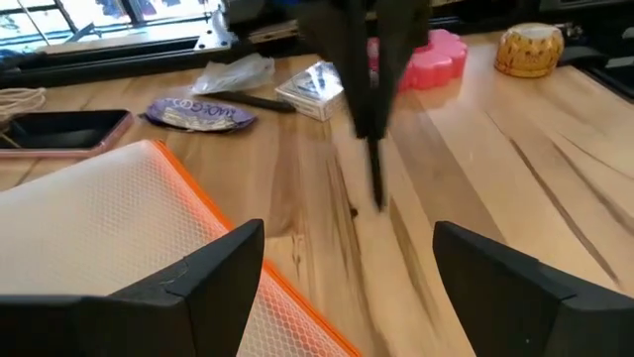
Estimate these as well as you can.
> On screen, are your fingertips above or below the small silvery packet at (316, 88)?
below
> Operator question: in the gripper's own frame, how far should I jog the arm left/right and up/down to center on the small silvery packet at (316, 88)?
0.015 metres to the left and 0.032 metres up
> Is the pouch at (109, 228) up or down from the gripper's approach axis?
down
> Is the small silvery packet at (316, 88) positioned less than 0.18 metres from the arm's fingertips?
nope
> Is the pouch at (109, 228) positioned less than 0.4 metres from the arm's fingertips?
yep
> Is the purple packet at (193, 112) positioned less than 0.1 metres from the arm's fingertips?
nope
